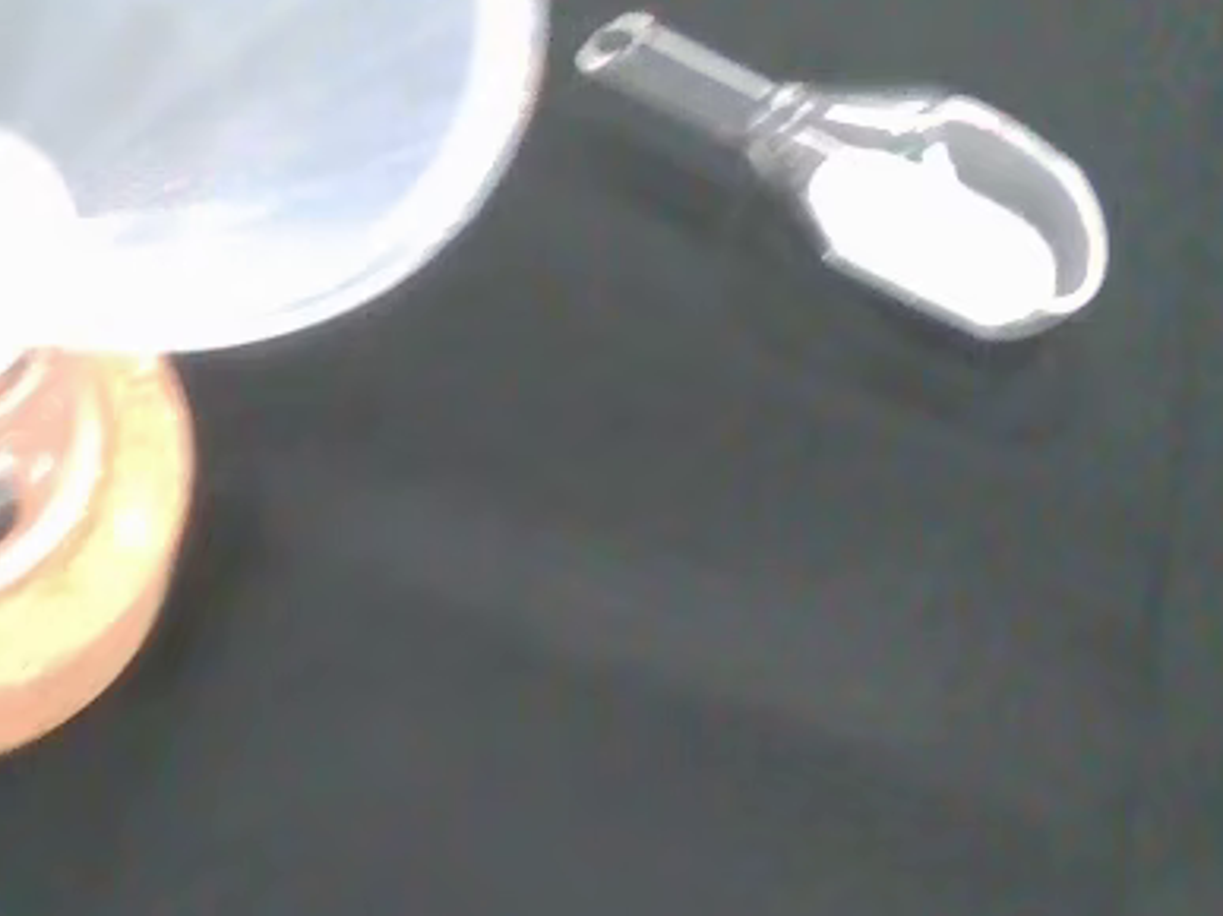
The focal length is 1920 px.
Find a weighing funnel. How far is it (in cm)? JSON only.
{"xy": [895, 194], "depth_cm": 37.9}
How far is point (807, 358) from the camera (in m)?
0.365
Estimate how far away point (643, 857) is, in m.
0.321
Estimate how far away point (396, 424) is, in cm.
33.6
